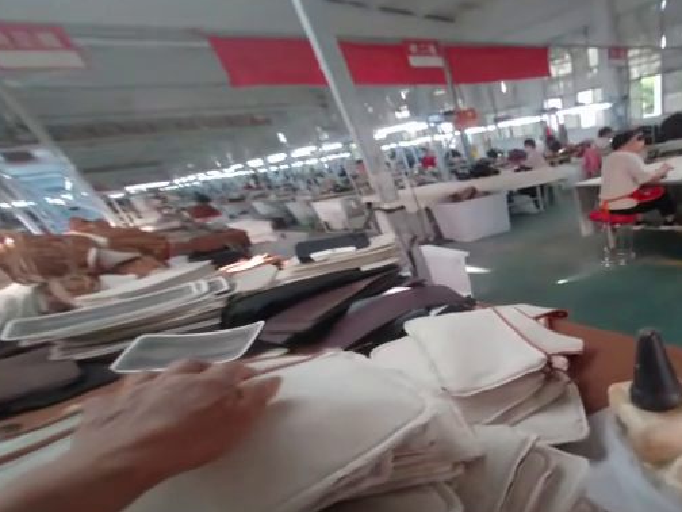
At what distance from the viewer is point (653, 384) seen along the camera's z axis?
372 millimetres

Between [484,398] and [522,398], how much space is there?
5.6 centimetres

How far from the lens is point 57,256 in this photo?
2.011 m

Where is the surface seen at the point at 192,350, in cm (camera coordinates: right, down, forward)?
(-37.5, 34.4, 135.9)

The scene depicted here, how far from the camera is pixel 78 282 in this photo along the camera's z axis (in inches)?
77.77

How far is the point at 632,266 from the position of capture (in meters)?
3.212

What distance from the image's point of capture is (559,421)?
49.6 cm

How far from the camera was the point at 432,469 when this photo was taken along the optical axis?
1.091 feet

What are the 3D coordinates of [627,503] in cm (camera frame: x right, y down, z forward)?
(29.4, 36.6, 34.7)

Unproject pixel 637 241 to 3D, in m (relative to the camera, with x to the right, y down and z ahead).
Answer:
(2.577, -0.296, 3.393)

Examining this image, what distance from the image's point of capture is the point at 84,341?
157.2 centimetres

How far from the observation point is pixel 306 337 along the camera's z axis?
1.176m

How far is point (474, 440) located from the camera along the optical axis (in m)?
0.363
